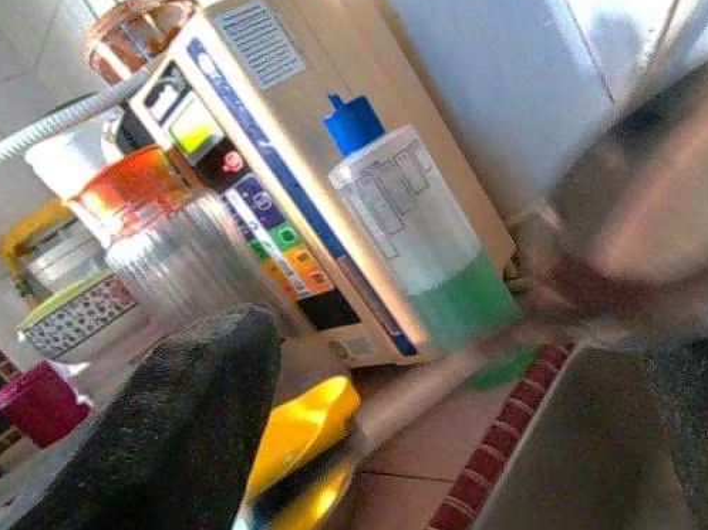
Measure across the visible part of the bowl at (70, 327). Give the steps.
True size ≈ 8.3 cm
Edges: (36, 348), (129, 294)
Size in pixels = √((129 - 36)² + (348 - 294)²) = 108 px
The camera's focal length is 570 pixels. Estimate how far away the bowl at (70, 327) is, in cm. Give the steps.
Depth = focal length · true size / size in pixels = 570 · 8.3 / 108 = 43.8 cm
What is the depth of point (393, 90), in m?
0.43
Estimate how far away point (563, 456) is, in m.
0.35
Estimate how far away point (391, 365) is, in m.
0.47
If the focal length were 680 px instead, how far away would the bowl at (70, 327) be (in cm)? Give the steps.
Depth = focal length · true size / size in pixels = 680 · 8.3 / 108 = 52.3 cm
